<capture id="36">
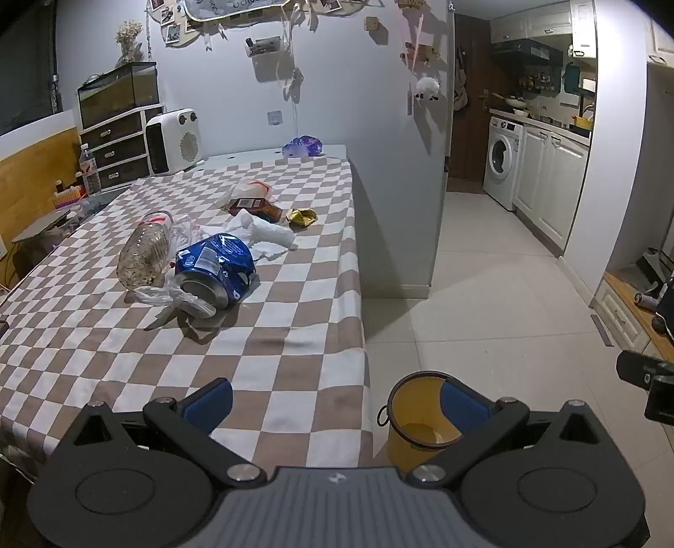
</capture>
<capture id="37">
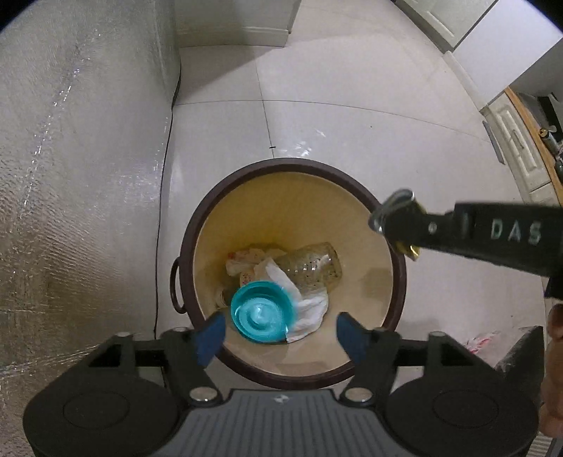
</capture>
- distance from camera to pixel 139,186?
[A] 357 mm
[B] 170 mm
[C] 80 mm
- [A]
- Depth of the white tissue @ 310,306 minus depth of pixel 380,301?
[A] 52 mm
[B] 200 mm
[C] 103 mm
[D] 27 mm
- [C]
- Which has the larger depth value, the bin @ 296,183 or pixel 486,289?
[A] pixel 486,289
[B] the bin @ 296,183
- [A]
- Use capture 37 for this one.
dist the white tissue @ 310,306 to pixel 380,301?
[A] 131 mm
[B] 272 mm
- [A]
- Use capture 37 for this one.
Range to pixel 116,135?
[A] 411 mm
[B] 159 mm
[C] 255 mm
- [C]
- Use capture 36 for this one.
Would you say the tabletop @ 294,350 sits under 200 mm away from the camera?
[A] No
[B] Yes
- [A]
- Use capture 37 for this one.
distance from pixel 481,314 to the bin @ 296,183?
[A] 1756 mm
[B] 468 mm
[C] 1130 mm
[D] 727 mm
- [D]
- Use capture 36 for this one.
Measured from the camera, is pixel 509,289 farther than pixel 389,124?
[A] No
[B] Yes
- [B]
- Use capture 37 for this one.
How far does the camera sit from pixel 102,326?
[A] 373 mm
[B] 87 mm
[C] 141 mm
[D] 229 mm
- [D]
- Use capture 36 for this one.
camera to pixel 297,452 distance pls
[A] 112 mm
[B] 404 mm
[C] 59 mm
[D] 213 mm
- [D]
